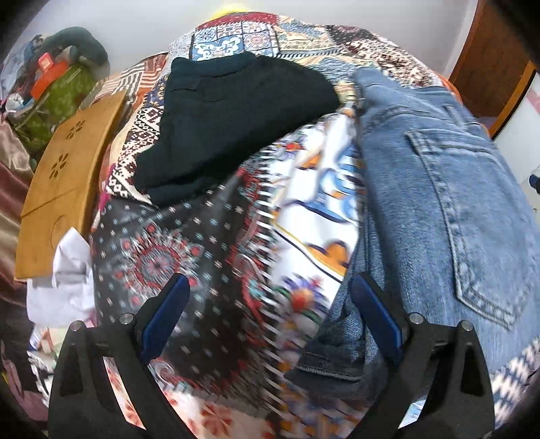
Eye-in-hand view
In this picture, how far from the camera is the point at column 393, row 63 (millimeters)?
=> 333 mm, roughly.
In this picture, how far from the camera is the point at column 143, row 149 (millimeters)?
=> 252 mm, roughly.
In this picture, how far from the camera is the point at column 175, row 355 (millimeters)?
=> 134 mm, roughly.
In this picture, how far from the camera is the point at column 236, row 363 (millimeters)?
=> 133 mm, roughly.
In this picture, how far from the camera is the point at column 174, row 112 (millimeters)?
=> 229 mm, roughly.
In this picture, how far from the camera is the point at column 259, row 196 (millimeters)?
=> 183 mm, roughly.
